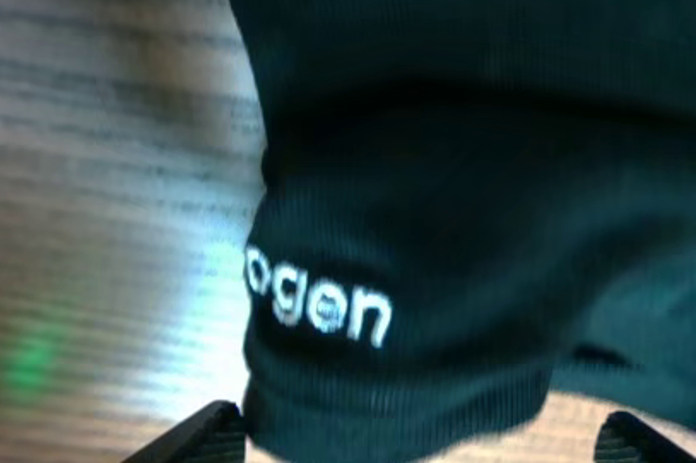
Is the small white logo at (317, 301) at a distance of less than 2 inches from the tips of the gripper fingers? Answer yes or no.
yes

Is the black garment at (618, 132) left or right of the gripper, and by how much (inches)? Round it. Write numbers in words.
one inch to the right

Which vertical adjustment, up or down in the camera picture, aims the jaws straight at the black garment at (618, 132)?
up

